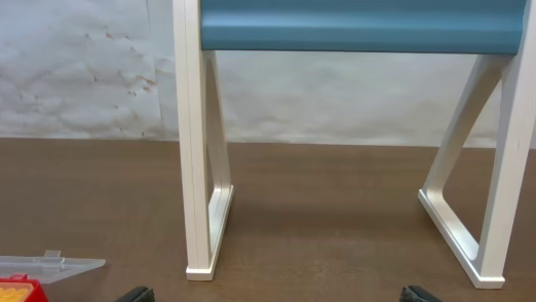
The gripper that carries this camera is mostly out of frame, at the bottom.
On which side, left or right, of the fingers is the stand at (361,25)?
Hmm, right.
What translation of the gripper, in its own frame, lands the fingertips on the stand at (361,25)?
It's 63 mm right, 61 mm up and 224 mm forward in the gripper's frame.
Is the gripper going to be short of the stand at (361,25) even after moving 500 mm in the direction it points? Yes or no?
no
